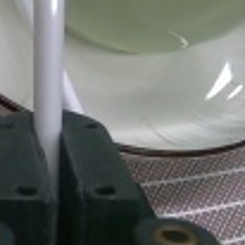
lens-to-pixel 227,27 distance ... 0.186m
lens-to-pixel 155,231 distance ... 0.076m
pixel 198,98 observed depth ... 0.215m
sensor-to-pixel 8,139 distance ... 0.092m
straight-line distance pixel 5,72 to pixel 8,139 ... 0.094m
